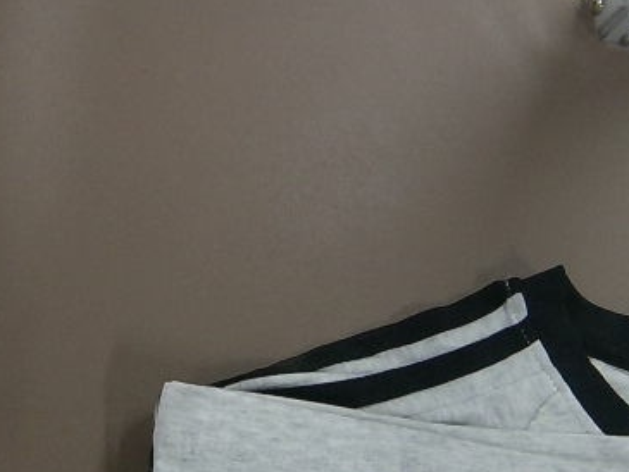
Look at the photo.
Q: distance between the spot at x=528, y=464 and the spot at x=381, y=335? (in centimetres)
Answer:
About 7.9 cm
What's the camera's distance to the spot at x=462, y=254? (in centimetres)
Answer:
About 37.6 cm
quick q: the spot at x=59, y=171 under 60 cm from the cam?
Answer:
Yep
